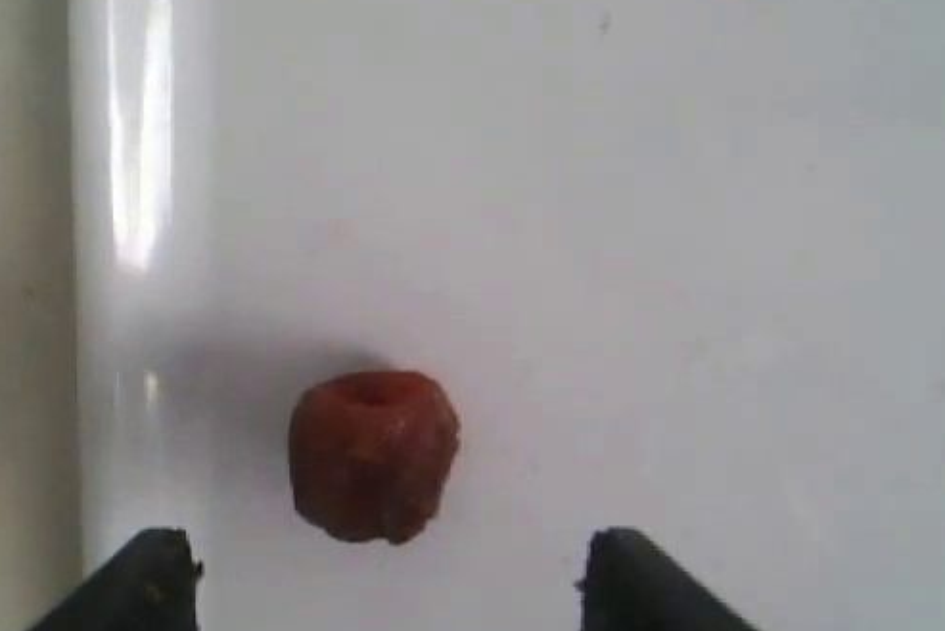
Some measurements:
Operator: need to line the fingers up with the white tray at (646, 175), which way, left or right?
Robot: Right
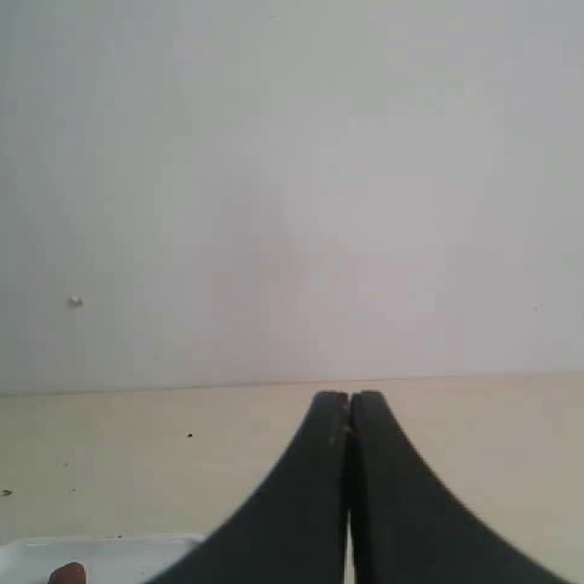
Operator: need to line the fingers up with the white tray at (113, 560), which way, left or right?
Robot: Left
